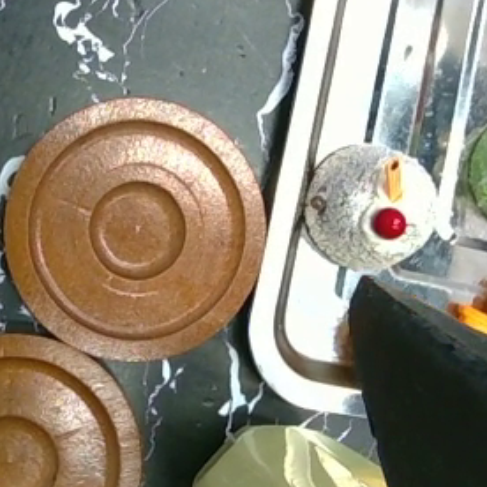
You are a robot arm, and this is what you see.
Nudging the cherry at [387, 223] so it sits further from the image's vertical centre line means moving it which way, left or right?
Right
Is the cherry at [387, 223]'s pixel x-coordinate greater than half the image width?
Yes
